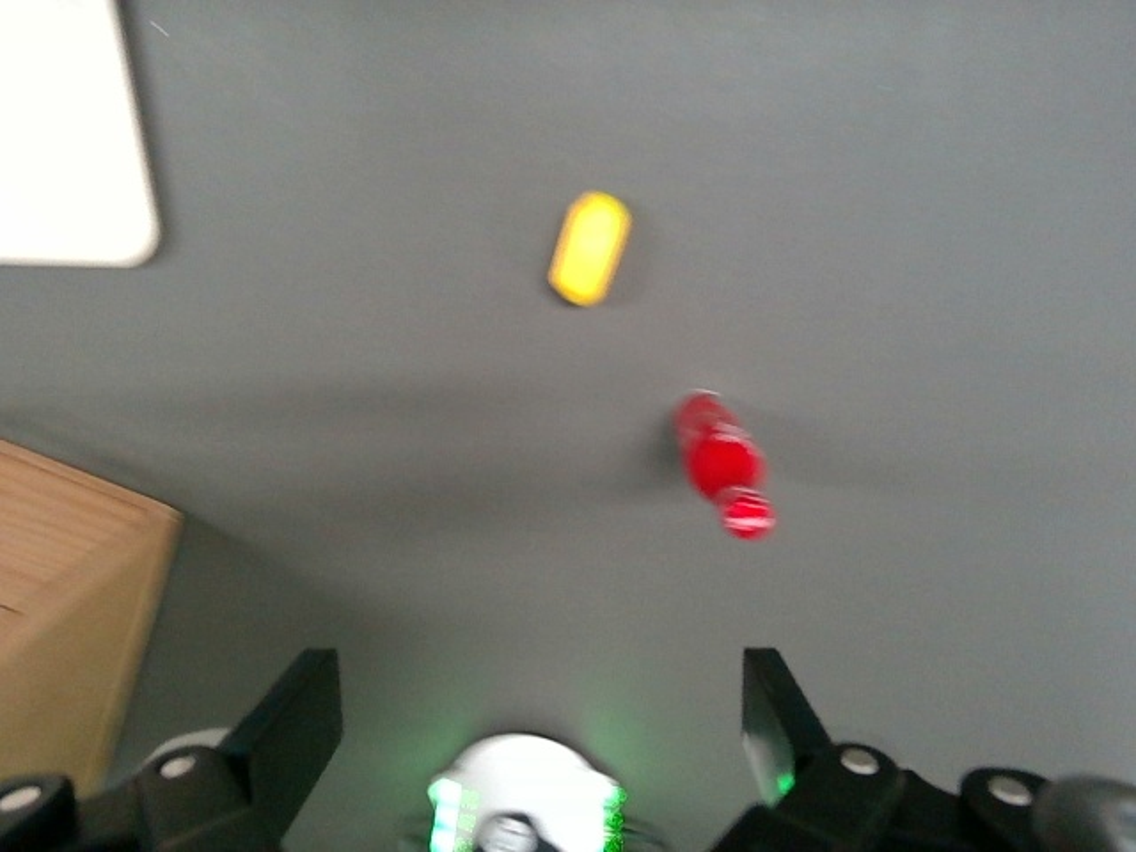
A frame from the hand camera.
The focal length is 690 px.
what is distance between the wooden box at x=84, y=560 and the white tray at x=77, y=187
Around 28.4 cm
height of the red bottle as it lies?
Around 18.4 cm
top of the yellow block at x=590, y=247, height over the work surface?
Around 4.5 cm
